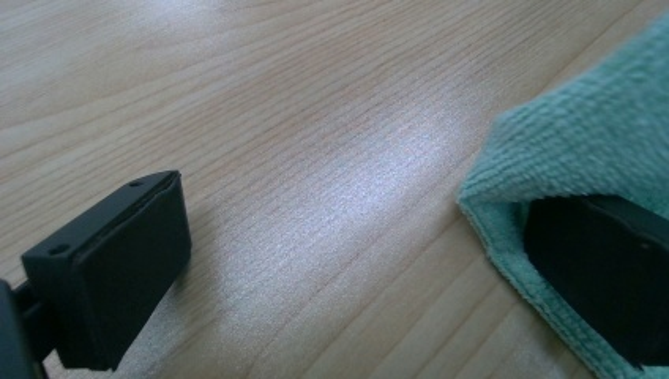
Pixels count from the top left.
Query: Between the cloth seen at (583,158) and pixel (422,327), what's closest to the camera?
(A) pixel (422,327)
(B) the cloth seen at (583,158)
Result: B
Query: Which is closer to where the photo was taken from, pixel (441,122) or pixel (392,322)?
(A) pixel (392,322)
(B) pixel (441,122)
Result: A
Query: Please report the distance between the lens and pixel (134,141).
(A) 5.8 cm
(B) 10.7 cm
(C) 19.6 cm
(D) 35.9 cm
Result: B
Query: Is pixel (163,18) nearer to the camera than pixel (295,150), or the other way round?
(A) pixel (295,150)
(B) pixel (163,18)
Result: A
